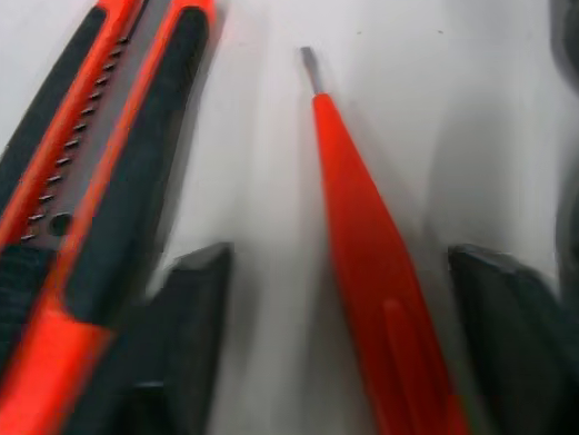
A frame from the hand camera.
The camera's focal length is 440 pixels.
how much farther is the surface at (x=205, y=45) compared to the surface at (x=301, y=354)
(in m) roughly 0.033 metres
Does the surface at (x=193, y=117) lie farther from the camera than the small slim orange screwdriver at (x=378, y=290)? yes
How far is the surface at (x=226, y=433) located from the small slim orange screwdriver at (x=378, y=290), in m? roughly 0.043 metres
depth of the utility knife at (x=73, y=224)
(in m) roughly 0.091 metres
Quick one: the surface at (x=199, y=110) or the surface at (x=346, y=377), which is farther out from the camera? the surface at (x=199, y=110)
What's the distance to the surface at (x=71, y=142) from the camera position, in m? roughly 0.105 metres
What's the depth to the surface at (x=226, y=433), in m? roughly 0.086 metres
